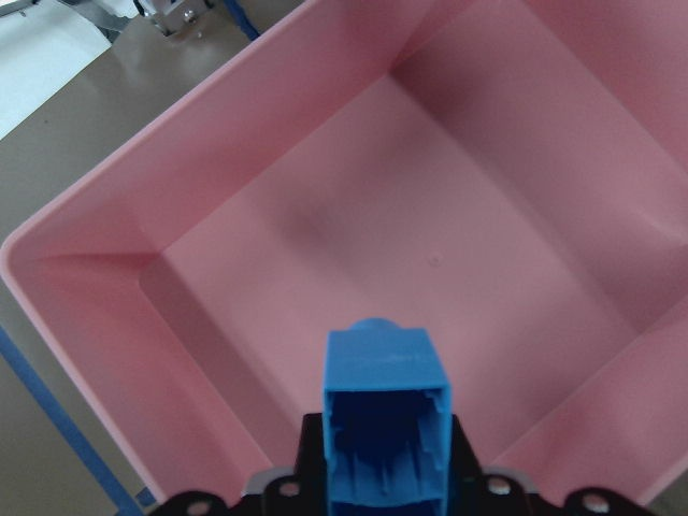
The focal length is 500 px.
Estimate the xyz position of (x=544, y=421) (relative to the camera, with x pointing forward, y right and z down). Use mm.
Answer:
(277, 109, 92)

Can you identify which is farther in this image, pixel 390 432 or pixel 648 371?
pixel 648 371

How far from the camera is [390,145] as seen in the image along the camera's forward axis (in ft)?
0.974

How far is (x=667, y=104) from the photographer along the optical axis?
271 millimetres

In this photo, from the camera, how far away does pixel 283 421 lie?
0.283 m

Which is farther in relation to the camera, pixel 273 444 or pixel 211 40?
pixel 211 40

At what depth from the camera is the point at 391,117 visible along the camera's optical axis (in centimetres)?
29.9

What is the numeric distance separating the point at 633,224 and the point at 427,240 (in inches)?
4.69

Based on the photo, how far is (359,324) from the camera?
0.278 meters

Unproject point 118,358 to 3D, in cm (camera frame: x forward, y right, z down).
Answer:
(22.1, -10.2, 4.5)

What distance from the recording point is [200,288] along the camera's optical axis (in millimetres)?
293

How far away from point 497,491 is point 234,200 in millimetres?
229

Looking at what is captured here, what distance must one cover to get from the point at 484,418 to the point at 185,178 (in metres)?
0.206

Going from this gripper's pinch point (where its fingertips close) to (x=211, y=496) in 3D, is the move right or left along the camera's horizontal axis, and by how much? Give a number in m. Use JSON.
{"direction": "left", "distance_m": 0.044}

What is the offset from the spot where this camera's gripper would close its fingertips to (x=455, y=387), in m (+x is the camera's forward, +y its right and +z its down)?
(0.121, 0.048, 0.015)

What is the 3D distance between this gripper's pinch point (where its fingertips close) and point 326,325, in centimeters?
13.1

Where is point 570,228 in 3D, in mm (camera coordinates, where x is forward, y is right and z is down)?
(288, 128, -17)

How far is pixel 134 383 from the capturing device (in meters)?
0.219

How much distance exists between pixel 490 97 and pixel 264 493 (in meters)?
0.261

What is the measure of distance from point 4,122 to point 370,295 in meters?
0.253

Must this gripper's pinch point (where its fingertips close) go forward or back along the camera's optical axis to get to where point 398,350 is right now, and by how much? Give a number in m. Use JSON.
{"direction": "back", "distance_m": 0.019}

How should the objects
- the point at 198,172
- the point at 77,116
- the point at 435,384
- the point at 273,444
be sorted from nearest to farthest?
the point at 435,384
the point at 198,172
the point at 273,444
the point at 77,116

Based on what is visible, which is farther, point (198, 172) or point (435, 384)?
point (198, 172)

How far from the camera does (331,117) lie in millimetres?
301

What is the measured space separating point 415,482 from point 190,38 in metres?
0.294

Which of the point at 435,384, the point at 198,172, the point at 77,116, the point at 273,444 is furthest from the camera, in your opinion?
the point at 77,116

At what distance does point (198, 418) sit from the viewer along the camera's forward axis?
0.253 m
